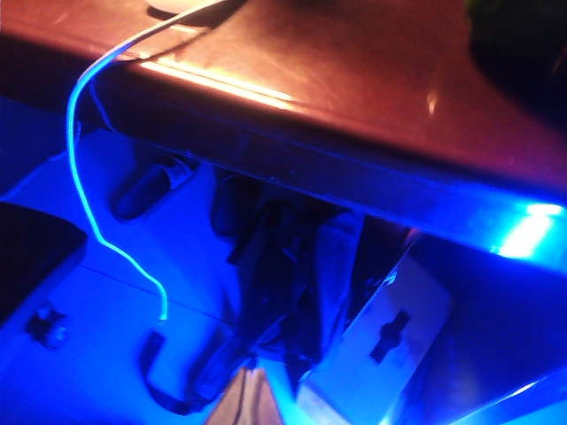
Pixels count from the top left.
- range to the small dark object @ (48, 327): 50.8 centimetres
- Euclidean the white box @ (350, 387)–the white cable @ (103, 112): 60.3 centimetres
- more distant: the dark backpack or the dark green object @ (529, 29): the dark backpack
